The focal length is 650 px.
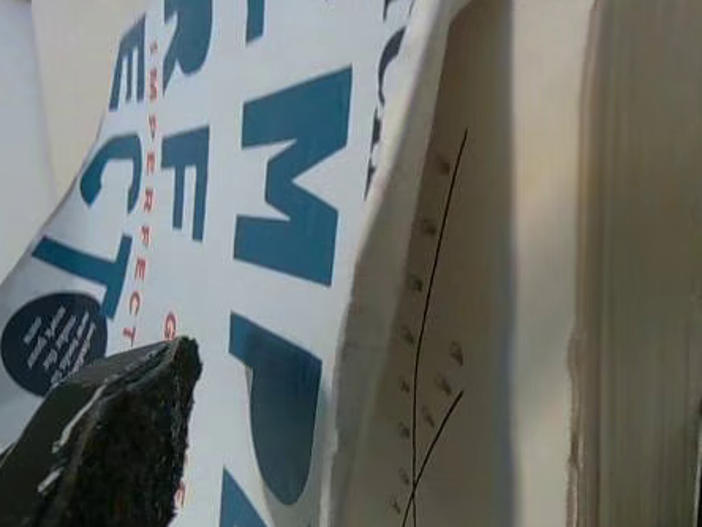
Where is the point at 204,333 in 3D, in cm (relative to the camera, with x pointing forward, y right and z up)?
(14.1, -3.2, -1.5)

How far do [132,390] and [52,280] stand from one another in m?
0.136

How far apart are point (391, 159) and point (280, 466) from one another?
5.6 centimetres

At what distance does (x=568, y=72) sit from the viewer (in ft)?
0.215

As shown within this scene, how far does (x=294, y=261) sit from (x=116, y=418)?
0.040 meters

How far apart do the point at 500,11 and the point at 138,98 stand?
14.3 cm

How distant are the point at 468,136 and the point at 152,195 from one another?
0.118 meters

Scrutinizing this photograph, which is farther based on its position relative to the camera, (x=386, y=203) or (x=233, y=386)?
(x=233, y=386)

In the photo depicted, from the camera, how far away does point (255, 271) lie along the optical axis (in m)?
0.118

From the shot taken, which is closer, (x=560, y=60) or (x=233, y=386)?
(x=560, y=60)

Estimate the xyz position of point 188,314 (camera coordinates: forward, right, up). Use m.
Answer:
(0.149, -0.038, -0.012)

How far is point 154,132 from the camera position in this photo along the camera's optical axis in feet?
0.572

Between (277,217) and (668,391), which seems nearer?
(668,391)

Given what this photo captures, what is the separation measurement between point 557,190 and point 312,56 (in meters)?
0.048

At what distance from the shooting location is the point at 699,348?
76mm

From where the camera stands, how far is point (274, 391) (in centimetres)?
10.9

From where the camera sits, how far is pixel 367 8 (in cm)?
8.6

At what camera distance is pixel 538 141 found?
0.229ft

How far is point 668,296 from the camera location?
7.3 centimetres

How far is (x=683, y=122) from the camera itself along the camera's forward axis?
0.070 metres

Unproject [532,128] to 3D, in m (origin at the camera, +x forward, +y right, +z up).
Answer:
(0.070, 0.019, 0.014)
